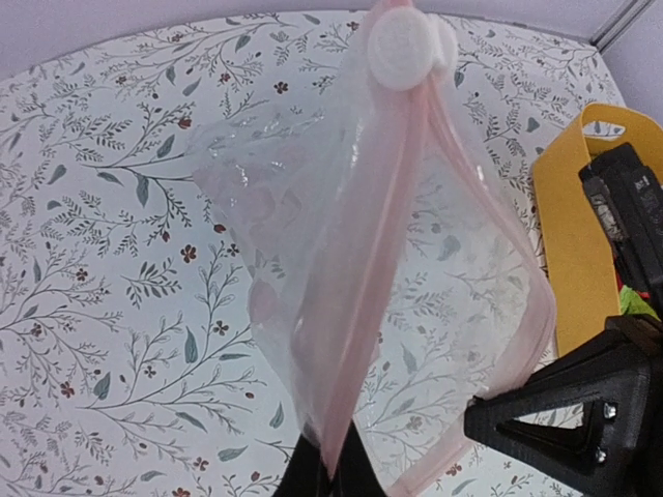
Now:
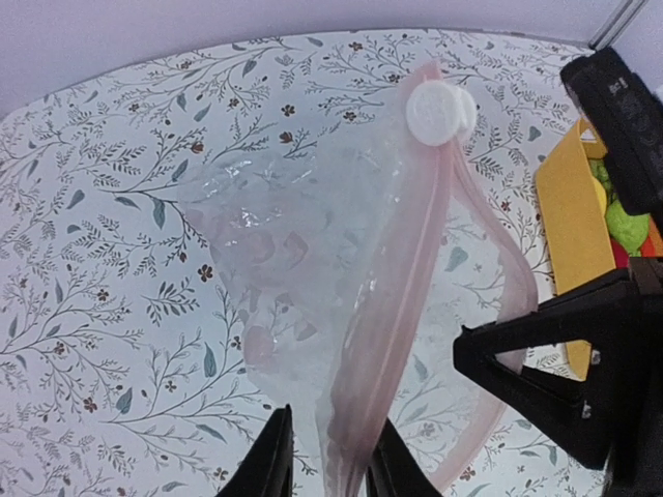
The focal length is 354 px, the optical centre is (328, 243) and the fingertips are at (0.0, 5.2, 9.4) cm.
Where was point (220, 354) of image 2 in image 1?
[201, 339]
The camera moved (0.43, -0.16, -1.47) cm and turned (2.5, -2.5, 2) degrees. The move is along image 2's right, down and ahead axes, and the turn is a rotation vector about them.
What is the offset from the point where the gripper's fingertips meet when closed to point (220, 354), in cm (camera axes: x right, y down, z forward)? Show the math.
In image 1: (201, 339)
Lens distortion: small
Corrected for the turn = (201, 339) rotated by (-2.5, 2.5, -2) degrees = (220, 358)
Parallax in y = 358 - 354 = 4 px, too small to triangulate
Depth ≈ 32.6 cm
Right of the camera ≈ -10.7 cm
Down from the camera ≈ 10.9 cm
Offset = (right, down, depth) - fingertips = (-10.7, 10.9, 32.6) - (0.0, 5.2, 9.4) = (-10.7, 5.7, 23.2) cm
If I closed now, would that point be between the fingertips? no
